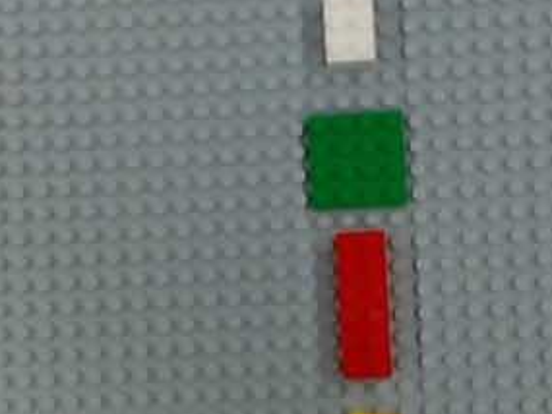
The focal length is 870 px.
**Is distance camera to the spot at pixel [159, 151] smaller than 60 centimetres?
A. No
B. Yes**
B

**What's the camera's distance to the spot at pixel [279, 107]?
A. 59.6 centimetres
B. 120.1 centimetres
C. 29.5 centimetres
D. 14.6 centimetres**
C

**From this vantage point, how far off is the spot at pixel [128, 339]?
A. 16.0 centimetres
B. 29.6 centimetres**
B

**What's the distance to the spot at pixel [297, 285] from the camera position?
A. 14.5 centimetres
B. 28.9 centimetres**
B

